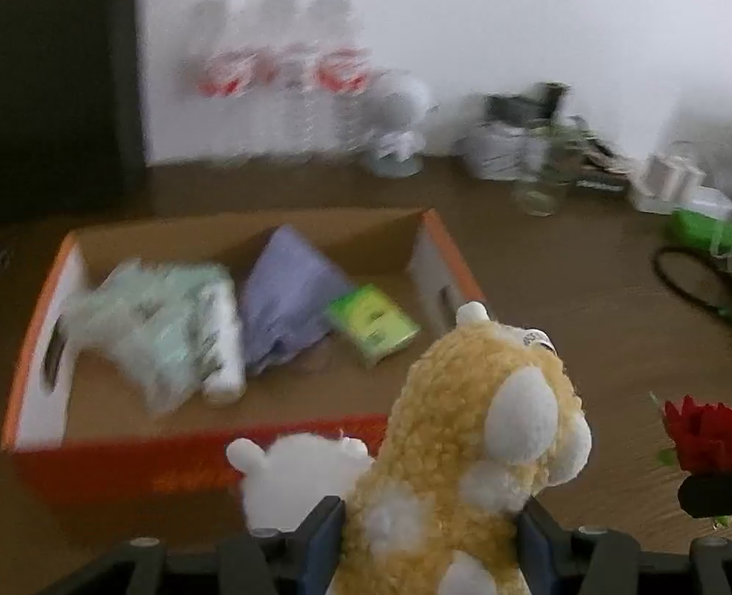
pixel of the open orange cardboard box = (x=69, y=337)
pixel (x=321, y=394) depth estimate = 41.7 centimeters
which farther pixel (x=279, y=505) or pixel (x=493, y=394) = pixel (x=279, y=505)
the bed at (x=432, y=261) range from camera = not found
